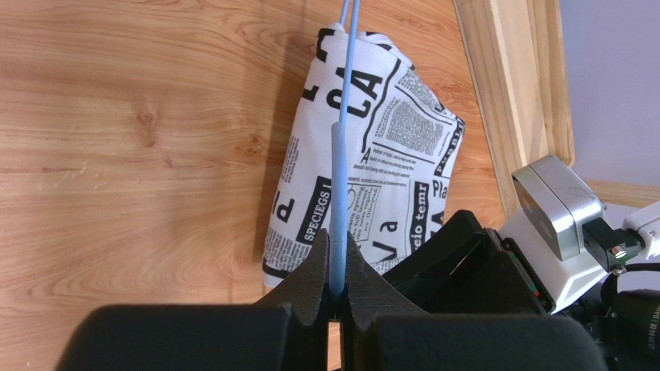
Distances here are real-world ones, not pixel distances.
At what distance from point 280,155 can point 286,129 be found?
2.6 cm

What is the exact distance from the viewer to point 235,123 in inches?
12.44

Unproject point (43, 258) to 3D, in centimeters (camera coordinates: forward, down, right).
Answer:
(24.1, 4.9, -19.1)

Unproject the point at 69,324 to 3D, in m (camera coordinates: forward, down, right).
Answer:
(0.254, 0.099, -0.184)

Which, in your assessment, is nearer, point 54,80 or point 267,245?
point 54,80

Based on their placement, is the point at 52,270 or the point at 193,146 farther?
the point at 193,146

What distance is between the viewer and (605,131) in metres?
0.73

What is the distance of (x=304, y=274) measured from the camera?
94mm

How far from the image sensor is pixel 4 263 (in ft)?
0.75

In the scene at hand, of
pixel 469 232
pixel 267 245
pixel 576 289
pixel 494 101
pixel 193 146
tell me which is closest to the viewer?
pixel 576 289

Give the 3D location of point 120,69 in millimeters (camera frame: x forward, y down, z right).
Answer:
(257, -82, -148)

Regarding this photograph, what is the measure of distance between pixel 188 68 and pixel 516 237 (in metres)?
0.27

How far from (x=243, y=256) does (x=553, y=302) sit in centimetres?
25.0

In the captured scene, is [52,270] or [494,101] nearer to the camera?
[52,270]

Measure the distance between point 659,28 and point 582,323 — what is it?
0.75 m

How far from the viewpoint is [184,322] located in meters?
0.03

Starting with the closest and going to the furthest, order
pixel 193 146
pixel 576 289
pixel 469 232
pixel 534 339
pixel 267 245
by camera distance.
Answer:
pixel 534 339, pixel 576 289, pixel 469 232, pixel 193 146, pixel 267 245

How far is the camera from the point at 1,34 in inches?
8.55

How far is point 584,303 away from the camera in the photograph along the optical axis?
0.734 ft

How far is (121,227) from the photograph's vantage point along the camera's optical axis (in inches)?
10.57

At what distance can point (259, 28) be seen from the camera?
0.32 meters

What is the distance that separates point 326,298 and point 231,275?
0.900 feet

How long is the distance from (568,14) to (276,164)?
0.80 m
